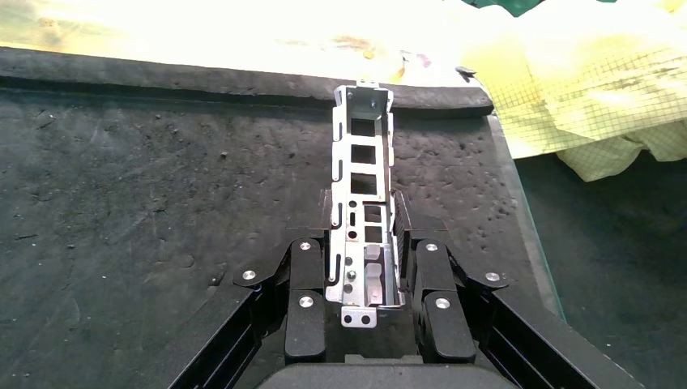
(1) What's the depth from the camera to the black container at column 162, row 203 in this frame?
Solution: 180 mm or so.
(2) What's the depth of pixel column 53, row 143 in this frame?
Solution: 184 mm or so.
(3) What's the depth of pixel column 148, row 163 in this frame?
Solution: 189 mm or so.
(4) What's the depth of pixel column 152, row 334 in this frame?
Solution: 152 mm or so.
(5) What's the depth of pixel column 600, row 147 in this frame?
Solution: 332 mm or so.
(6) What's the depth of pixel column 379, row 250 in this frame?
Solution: 143 mm or so.
